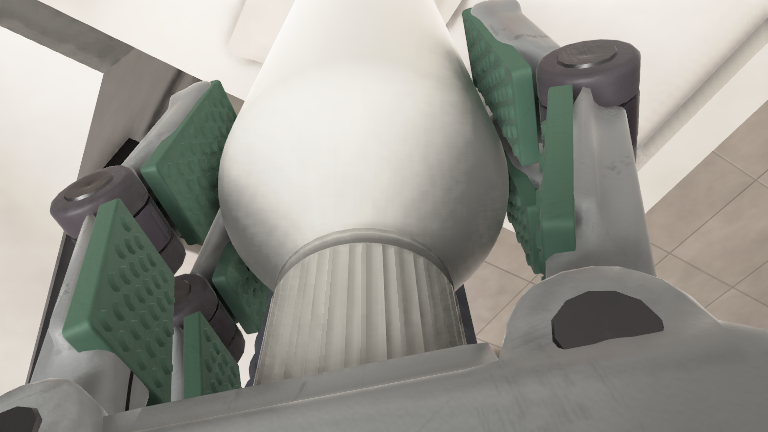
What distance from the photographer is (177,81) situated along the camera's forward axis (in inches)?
26.67

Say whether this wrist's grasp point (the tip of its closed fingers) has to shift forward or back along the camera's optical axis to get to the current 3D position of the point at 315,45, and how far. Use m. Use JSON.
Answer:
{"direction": "back", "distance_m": 0.023}

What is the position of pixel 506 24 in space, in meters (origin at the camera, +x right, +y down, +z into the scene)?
(0.026, -0.040, 0.102)

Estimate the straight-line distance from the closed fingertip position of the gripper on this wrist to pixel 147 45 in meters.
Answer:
0.316

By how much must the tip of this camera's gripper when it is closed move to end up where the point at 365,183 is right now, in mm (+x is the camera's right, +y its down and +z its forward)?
(2, 10, -44)

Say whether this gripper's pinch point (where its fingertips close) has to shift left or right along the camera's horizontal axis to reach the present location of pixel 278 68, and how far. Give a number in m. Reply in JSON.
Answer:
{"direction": "left", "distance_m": 0.017}

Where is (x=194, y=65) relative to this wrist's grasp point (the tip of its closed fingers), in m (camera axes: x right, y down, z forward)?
(-0.141, -0.100, 0.249)

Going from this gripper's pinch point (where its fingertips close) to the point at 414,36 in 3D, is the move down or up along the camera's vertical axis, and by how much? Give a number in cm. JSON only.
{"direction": "up", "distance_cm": 2.6}

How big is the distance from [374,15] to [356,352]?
0.089m

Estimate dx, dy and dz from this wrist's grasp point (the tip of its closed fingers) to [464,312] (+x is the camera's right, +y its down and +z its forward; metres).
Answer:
(0.114, 0.146, 0.535)

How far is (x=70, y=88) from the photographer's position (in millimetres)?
390

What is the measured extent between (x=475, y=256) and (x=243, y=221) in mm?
47

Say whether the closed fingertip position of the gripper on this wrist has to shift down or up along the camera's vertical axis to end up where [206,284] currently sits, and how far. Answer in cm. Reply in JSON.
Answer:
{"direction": "down", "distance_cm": 3.1}

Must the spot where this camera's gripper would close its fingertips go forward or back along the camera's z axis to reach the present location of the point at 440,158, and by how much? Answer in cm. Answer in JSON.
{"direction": "back", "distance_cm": 3.9}

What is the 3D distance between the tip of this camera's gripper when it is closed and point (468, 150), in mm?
41

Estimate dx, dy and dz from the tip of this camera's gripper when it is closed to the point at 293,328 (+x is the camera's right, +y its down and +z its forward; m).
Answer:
(-0.007, 0.031, -0.063)

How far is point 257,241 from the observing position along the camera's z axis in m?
0.094

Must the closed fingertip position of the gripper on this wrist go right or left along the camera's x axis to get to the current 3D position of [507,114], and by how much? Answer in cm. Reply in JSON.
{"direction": "right", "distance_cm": 2.9}

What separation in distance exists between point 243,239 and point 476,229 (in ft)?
0.154

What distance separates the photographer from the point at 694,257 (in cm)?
166.1
